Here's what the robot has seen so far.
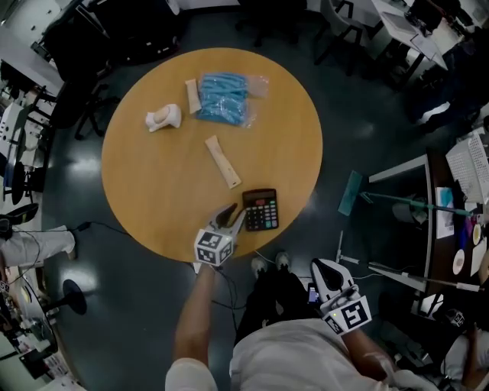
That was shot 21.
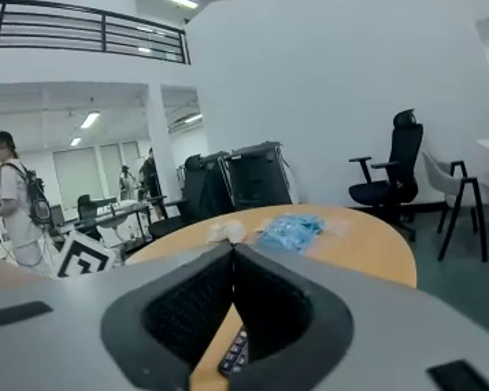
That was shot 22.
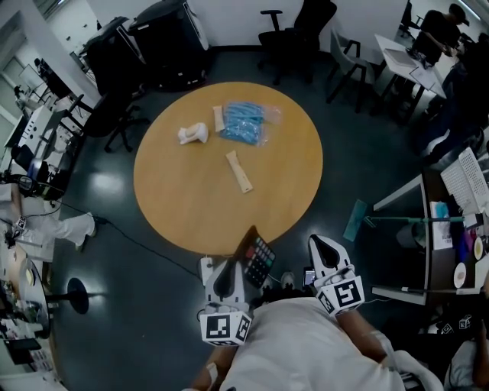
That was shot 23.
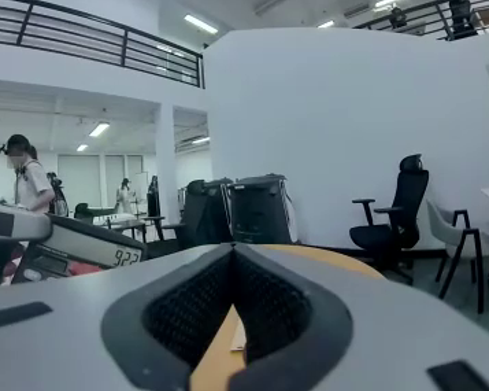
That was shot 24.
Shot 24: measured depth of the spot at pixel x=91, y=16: 1.85 m
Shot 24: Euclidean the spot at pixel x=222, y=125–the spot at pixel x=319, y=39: 1.96 m
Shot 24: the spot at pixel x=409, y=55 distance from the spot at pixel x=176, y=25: 5.56 m
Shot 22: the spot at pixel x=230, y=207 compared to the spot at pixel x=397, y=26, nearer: the spot at pixel x=397, y=26
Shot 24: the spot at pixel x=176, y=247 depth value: 2.06 m
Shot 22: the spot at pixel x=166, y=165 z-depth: 2.87 m
